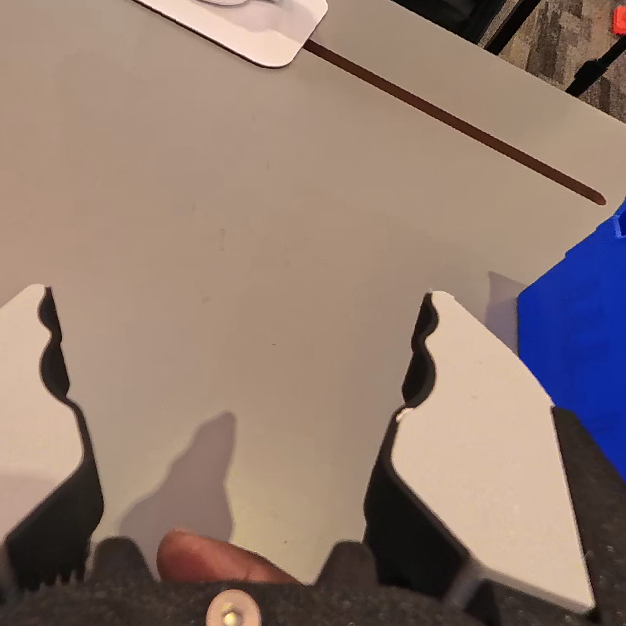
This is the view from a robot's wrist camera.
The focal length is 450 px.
Relative to the camera, is the spot at column 36, row 222 farther off than the spot at column 538, row 532? yes
distance from the spot at column 523, row 547 to the spot at column 538, row 532? ~0.4 cm
what depth is the spot at column 134, row 506 at ~21.4 cm
What's the spatial distance between the spot at column 36, row 222 and the spot at column 393, row 113? ~34.4 cm
The spot at column 393, row 113 or the spot at column 523, row 547, which one's closer? the spot at column 523, row 547
